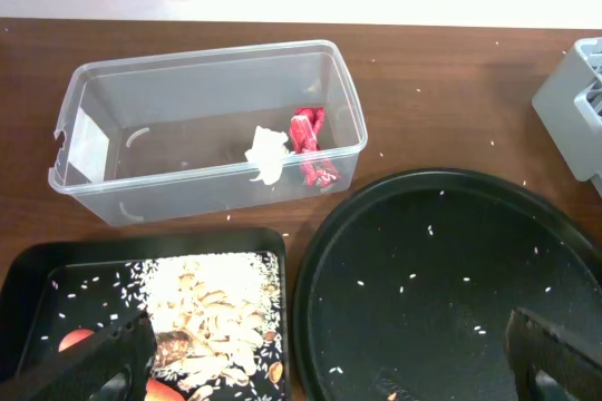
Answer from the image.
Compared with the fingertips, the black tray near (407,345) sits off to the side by 7.5 centimetres to the right.
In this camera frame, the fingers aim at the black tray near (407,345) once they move down.
